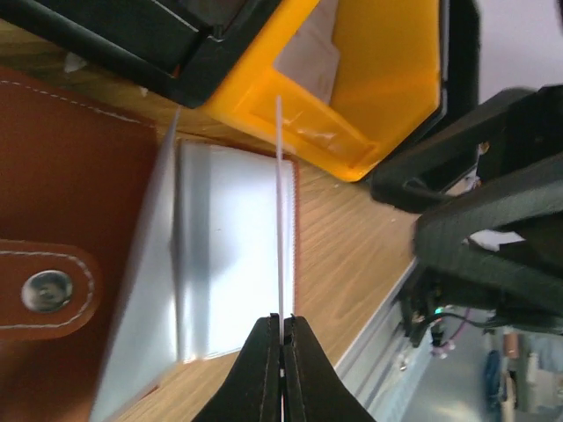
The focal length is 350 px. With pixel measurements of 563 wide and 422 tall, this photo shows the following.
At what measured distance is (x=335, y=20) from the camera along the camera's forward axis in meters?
0.241

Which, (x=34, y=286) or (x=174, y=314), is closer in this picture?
(x=34, y=286)

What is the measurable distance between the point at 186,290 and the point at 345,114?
14.9 centimetres

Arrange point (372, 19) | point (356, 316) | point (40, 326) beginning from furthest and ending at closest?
point (356, 316) > point (372, 19) > point (40, 326)

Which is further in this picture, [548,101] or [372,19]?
[372,19]

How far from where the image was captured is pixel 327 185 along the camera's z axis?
0.249m

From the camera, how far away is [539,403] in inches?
43.87

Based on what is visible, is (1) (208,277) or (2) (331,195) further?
(2) (331,195)

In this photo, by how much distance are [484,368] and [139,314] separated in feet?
2.516

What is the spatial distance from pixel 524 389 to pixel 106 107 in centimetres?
149.4

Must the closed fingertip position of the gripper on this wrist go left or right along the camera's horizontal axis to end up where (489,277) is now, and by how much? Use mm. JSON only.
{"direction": "right", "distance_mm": 67}

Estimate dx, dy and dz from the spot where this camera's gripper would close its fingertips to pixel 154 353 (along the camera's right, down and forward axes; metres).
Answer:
(-0.050, 0.020, 0.039)

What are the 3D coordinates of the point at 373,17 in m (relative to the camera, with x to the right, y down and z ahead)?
(0.060, -0.127, 0.220)

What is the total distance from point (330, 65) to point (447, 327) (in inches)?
15.56

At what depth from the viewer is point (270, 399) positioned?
2.33 inches

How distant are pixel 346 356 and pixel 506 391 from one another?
645mm

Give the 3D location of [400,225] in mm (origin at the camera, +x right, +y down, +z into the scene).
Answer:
(125, 11, 358)

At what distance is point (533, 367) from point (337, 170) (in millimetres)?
1420

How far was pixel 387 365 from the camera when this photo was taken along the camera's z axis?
0.325m

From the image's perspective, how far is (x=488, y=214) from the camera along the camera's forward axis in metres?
0.102

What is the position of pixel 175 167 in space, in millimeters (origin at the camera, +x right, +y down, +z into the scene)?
(-45, -20, 149)

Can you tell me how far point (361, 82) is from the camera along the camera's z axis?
0.720 ft

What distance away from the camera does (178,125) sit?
15.4 centimetres

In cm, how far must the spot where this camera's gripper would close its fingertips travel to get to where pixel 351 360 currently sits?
20.6

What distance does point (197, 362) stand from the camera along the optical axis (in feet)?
0.528

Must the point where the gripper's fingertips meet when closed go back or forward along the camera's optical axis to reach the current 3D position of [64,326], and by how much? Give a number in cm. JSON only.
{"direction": "back", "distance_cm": 1.7}

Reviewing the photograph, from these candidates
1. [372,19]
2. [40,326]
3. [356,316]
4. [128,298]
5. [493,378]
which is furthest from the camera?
[493,378]
